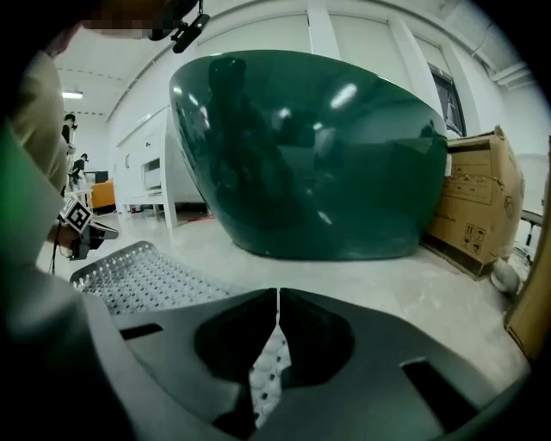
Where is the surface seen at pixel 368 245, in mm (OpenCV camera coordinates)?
(278, 67, 346)

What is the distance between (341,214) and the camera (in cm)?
30.2

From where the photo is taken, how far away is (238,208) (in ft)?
1.169

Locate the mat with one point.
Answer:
(138, 276)

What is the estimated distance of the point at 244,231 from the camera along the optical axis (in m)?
0.394

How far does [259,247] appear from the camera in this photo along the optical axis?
0.403 m

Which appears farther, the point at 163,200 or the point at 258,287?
the point at 163,200

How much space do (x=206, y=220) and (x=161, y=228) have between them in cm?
30.7

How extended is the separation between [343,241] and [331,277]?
106mm

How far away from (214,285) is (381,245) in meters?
0.486

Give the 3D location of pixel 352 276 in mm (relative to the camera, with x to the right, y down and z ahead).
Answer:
(212, 146, 320)

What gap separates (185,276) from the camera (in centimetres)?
29.4

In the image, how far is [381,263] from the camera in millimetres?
359

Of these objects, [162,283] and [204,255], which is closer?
[162,283]

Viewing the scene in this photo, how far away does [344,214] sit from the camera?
0.301 metres

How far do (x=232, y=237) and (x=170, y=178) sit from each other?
2.016 ft

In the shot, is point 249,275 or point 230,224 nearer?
point 249,275

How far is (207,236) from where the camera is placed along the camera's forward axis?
0.586m
